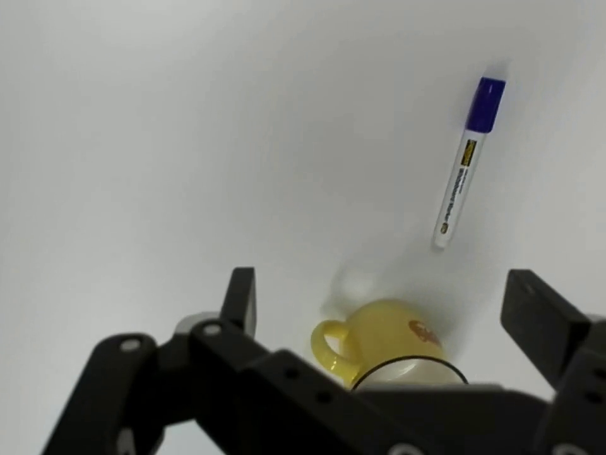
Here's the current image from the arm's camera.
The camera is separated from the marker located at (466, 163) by 35.6 centimetres.
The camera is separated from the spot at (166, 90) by 33.4 centimetres.
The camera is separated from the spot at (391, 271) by 39.9 centimetres.
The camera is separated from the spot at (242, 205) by 36.9 centimetres.
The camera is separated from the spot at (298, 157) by 35.7 centimetres.
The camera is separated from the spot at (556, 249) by 40.0 centimetres.
